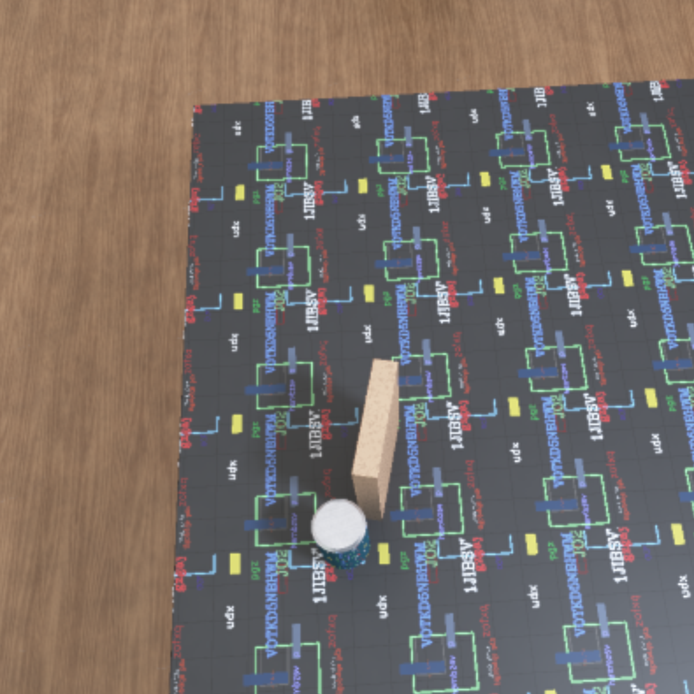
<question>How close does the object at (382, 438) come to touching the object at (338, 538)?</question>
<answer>0.010 metres</answer>
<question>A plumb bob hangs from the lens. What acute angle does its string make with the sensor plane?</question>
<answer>64 degrees</answer>
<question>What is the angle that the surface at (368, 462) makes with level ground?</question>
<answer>1 degree</answer>
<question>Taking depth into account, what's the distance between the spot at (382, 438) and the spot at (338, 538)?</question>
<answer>0.140 metres</answer>
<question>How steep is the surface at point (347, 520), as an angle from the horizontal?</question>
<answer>0 degrees</answer>
